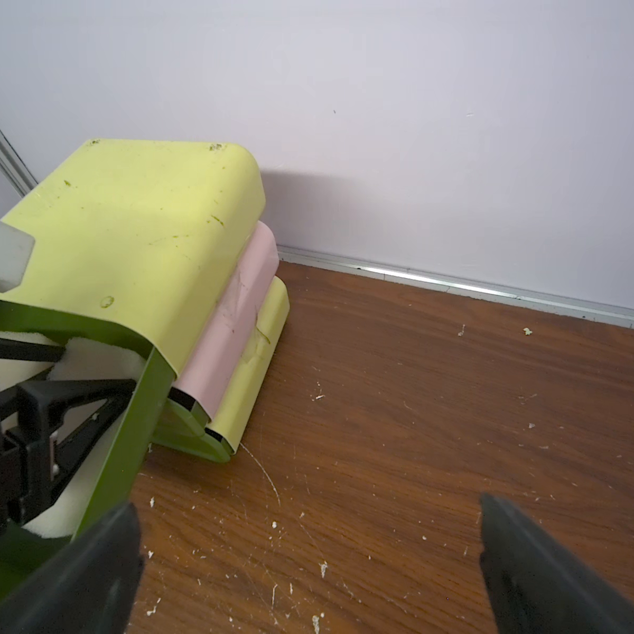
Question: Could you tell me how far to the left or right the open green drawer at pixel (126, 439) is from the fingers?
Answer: Left by 10.8 cm

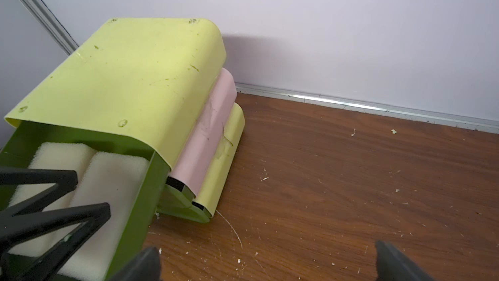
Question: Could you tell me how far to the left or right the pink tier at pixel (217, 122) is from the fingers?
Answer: Left by 7.1 cm

